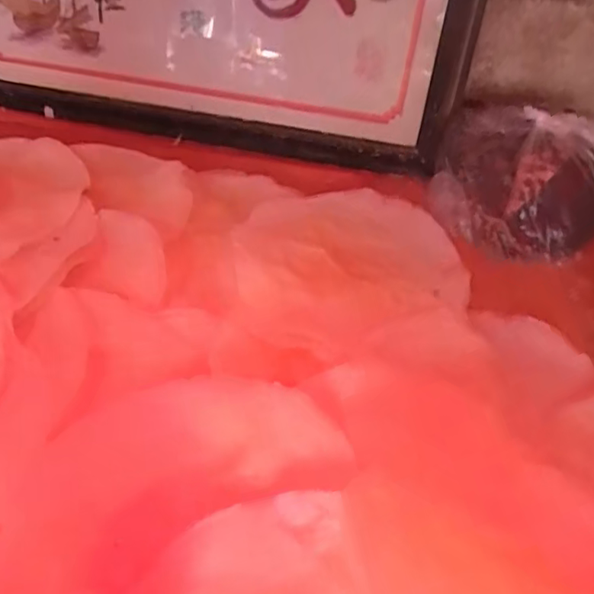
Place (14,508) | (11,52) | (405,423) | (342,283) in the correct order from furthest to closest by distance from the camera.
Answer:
(11,52) > (342,283) > (405,423) > (14,508)

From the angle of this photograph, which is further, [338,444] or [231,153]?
[231,153]

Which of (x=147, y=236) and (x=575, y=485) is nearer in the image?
(x=575, y=485)

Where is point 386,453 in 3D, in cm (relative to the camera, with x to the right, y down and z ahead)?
(9.7, 16.9, 61.9)

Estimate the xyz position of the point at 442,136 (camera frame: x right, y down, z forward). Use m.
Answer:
(0.255, -0.281, 0.999)

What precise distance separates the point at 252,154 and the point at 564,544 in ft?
2.65

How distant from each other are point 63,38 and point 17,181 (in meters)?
0.29

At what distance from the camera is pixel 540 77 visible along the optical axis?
40.56 inches

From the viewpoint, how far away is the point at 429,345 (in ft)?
2.52

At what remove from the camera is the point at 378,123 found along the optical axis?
101.9cm

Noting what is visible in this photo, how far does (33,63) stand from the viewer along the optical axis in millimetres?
1067

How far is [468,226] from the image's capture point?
0.94m

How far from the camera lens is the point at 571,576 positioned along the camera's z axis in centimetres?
56.0

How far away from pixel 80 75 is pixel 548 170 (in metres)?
0.85

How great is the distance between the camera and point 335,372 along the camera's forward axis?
0.70 meters

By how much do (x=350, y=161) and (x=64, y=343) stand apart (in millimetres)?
595

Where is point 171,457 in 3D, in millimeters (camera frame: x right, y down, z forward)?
(-133, 171, 612)

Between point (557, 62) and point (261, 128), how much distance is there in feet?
1.77

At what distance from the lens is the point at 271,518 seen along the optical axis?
0.57m

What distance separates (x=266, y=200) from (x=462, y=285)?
356 mm

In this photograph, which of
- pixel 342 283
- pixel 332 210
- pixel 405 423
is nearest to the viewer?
pixel 405 423

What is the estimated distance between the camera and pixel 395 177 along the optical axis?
1.03 meters

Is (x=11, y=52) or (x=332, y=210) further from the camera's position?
(x=11, y=52)
